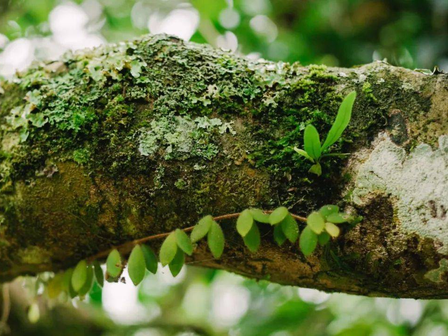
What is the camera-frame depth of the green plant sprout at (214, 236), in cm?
78.9
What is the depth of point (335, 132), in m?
0.78
